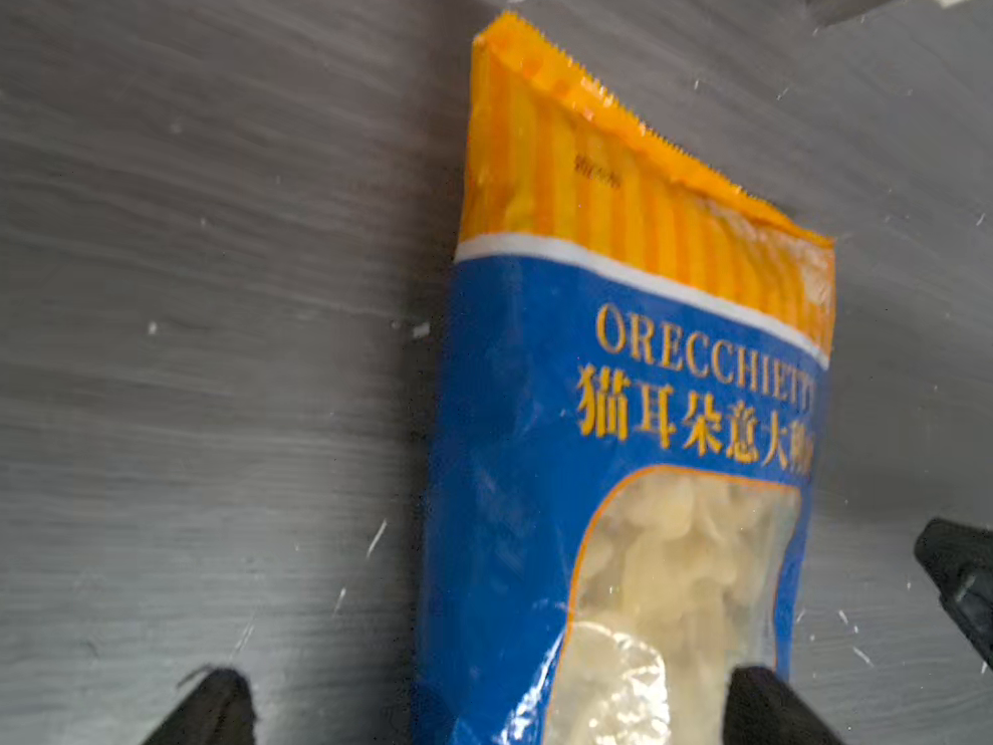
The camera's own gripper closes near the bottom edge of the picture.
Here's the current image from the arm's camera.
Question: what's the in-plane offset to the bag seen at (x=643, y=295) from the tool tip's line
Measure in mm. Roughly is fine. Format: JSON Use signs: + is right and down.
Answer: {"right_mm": 46, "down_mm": -13}

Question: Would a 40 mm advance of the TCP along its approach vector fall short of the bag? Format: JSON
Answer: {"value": true}

